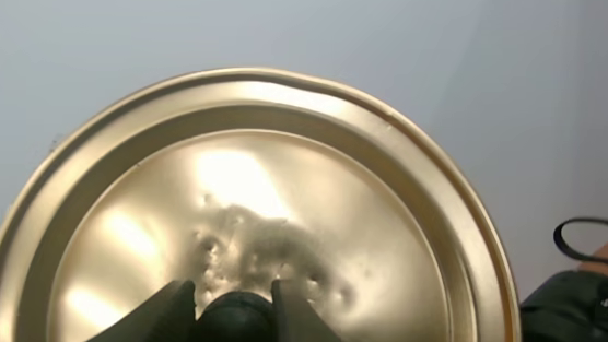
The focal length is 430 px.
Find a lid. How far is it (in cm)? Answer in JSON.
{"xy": [225, 179], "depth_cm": 14.7}
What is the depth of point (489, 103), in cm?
56.1
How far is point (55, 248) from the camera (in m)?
0.143
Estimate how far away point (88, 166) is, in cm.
14.2
